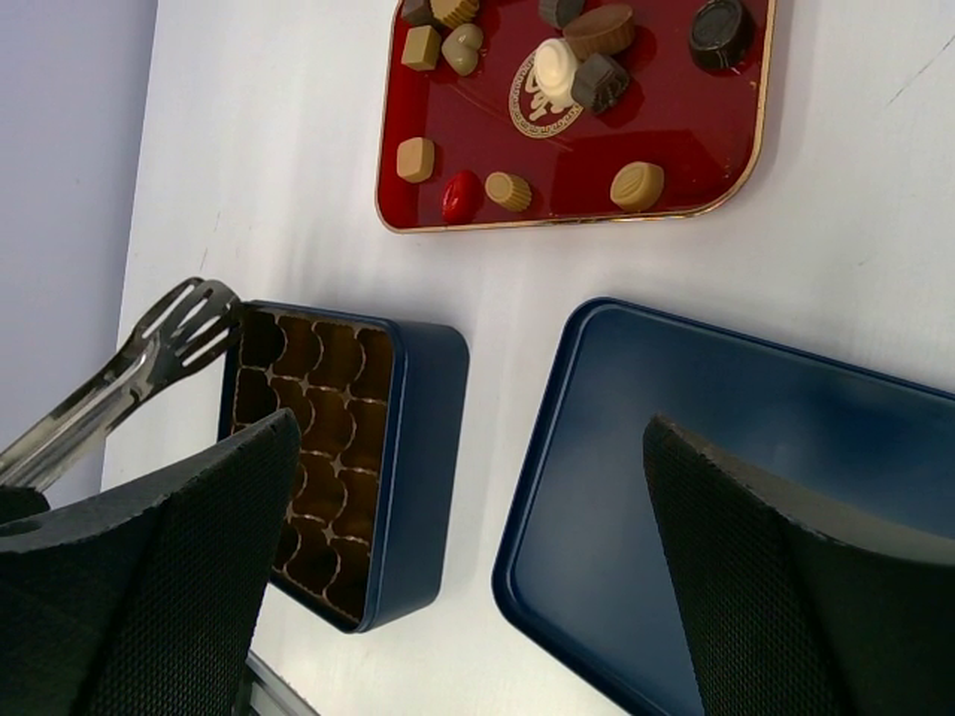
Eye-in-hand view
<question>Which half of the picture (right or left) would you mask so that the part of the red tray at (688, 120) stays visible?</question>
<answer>left</answer>
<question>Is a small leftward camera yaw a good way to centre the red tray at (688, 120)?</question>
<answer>no</answer>
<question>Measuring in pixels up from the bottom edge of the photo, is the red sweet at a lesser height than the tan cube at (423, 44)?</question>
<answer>yes</answer>
